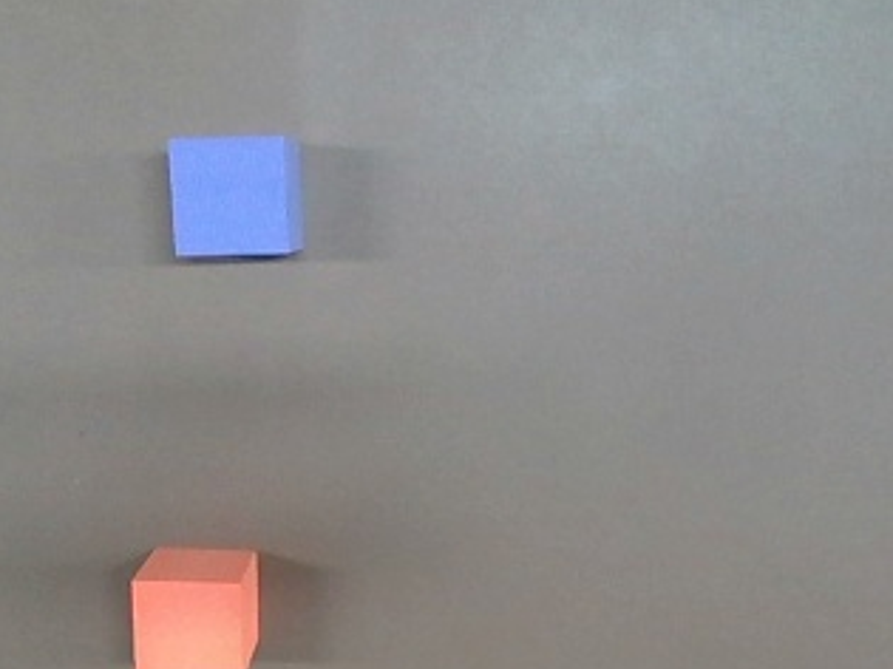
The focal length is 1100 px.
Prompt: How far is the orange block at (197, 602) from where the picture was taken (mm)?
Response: 612 mm

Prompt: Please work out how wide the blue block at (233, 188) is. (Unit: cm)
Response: 6.6 cm

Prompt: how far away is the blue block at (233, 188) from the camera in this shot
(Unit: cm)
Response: 56.4 cm

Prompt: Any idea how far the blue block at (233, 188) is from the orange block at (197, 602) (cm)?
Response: 22.7 cm

